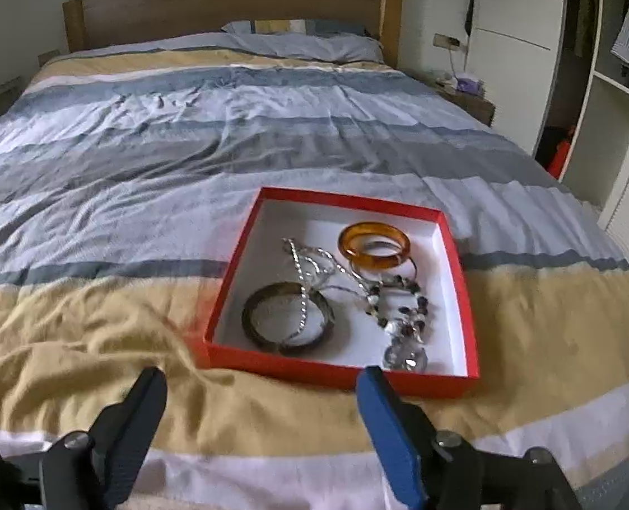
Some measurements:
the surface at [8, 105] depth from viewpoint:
52.4 in
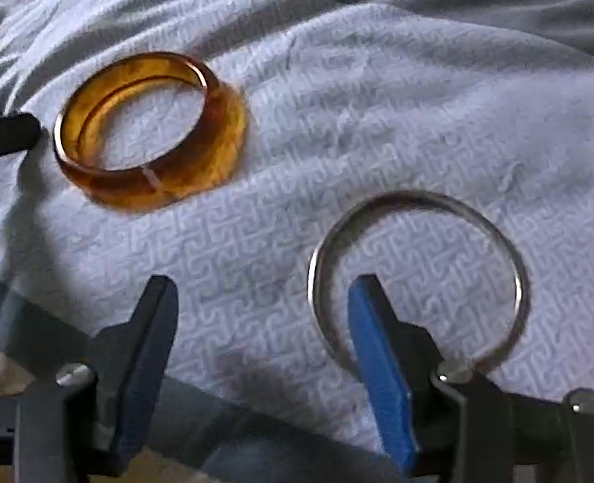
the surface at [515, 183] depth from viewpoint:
6.0 in
